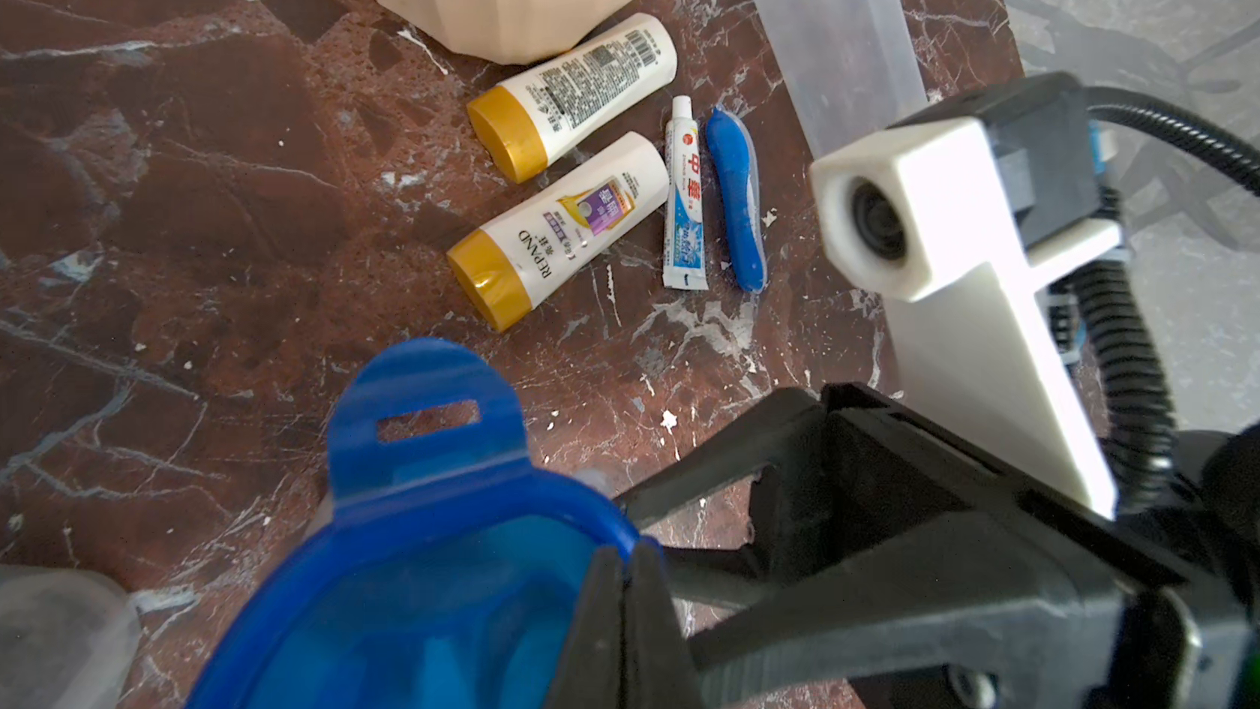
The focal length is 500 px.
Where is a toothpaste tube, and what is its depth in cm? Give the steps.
Position in the image: (684, 267)
Endpoints: (676, 97), (685, 289)
Size in the image = √((685 − 676)² + (289 − 97)²) = 192 px
Actual size ≈ 10.6 cm
Depth = focal length × actual size ÷ size in the image = 500 × 10.6 ÷ 192 = 27.6 cm
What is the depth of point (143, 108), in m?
0.19
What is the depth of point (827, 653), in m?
0.09
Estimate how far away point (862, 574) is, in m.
0.10
